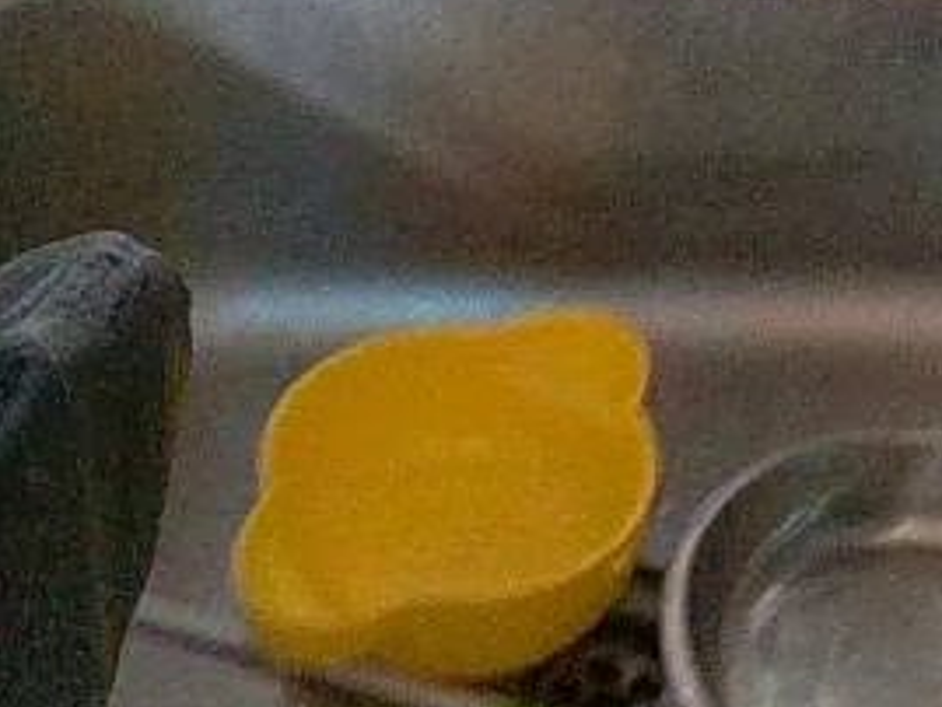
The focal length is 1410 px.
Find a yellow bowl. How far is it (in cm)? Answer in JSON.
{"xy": [442, 481], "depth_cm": 35.6}
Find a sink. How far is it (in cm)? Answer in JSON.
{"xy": [530, 148], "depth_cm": 43.9}
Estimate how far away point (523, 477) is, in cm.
35.7
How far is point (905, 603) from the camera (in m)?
0.383
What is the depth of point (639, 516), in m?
0.347
